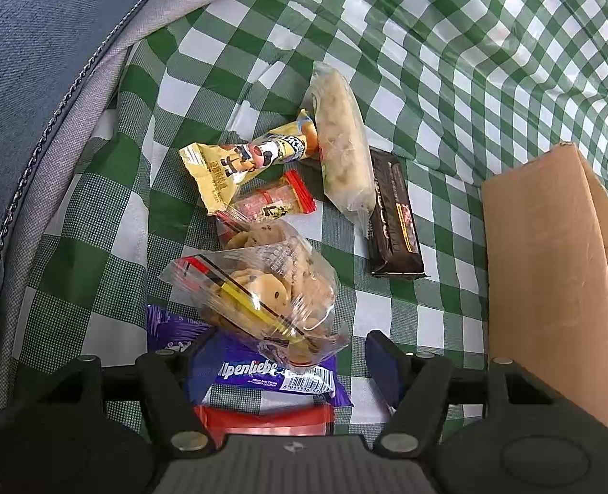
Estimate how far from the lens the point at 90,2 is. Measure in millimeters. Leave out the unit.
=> 109
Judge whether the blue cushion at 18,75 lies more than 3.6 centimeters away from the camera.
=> yes
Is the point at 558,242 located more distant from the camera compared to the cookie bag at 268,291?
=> yes
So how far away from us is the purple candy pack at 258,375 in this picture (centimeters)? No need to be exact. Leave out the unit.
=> 16
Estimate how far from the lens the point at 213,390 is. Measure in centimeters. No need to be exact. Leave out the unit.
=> 16
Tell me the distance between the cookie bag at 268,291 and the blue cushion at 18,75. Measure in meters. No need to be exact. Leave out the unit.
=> 0.12
